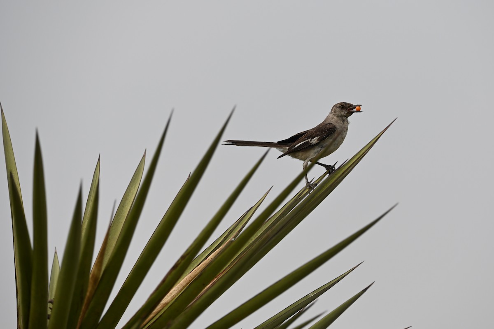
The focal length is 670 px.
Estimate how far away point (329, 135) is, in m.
1.086
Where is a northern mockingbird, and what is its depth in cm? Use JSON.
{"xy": [313, 138], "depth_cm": 107.7}
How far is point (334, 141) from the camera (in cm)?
107.4
